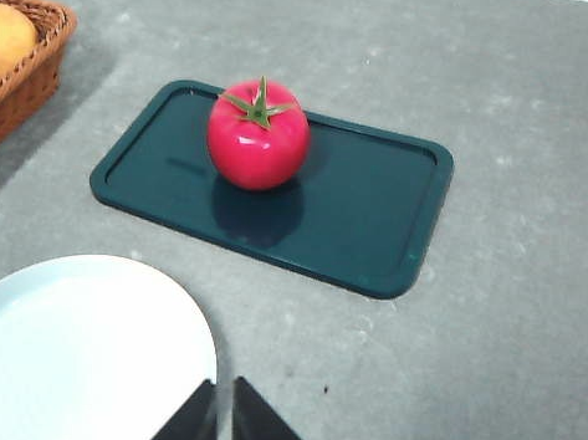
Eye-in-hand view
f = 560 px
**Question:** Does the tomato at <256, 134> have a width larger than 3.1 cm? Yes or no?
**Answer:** Yes

